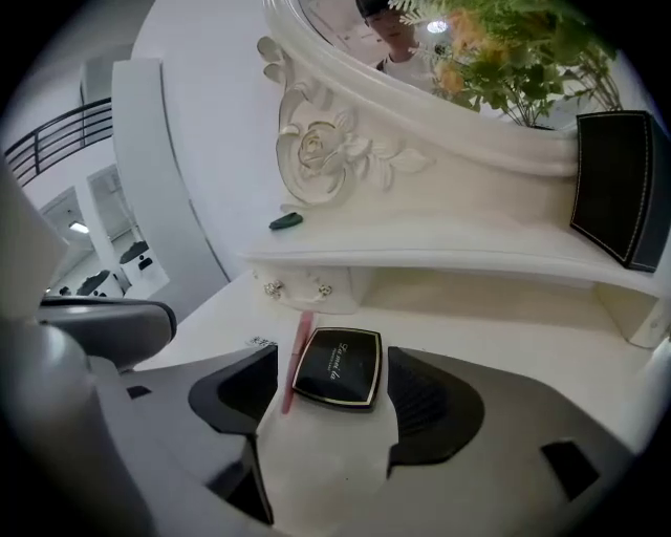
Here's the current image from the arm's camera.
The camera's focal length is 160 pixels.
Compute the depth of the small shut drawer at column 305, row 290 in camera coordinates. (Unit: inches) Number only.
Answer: 6.7
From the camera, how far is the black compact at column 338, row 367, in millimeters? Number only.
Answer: 110
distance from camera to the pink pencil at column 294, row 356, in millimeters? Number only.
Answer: 142
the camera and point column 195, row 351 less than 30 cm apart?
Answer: yes
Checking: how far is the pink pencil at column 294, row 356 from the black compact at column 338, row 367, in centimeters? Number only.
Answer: 5.3
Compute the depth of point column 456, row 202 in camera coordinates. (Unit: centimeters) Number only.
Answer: 14.7
